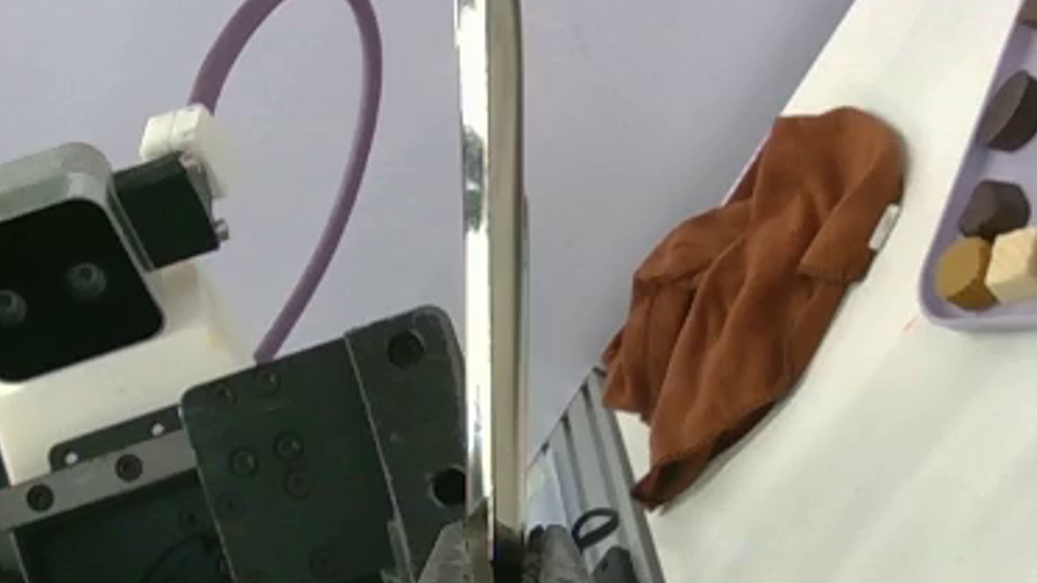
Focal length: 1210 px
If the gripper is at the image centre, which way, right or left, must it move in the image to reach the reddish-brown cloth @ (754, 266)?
right

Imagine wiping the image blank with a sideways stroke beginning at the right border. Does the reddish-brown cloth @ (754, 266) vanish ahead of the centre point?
yes

